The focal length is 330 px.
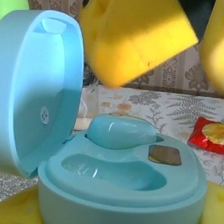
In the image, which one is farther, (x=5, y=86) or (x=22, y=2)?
(x=22, y=2)

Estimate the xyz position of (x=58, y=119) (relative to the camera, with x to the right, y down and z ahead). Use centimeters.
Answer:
(-1.6, 0.2, 9.9)

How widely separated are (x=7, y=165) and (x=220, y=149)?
48.3 centimetres

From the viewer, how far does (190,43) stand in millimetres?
148

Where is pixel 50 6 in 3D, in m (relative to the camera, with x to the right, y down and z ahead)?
(-0.148, -0.255, 0.768)

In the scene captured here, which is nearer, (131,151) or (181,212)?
(181,212)

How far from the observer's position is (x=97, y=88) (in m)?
0.565

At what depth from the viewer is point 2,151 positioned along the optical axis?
66mm

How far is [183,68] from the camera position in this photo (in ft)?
2.446

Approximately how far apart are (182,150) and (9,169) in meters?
0.046

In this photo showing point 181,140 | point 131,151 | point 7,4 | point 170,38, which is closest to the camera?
point 131,151

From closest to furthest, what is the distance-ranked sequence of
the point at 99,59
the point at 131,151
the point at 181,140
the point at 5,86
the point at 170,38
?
1. the point at 5,86
2. the point at 131,151
3. the point at 99,59
4. the point at 170,38
5. the point at 181,140

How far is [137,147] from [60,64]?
0.034 metres

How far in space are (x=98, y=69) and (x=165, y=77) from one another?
26.30 inches

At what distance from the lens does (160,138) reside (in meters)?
0.101

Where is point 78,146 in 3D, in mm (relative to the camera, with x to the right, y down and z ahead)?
(-9, 9, 88)

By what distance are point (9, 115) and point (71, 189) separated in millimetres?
18

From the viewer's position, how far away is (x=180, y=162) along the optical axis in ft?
0.269

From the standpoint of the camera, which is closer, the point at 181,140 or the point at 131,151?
the point at 131,151

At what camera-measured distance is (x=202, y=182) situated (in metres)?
0.074

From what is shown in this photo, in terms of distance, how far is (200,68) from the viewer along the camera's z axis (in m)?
0.735

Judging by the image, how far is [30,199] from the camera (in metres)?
0.081

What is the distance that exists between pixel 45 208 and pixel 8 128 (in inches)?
0.76
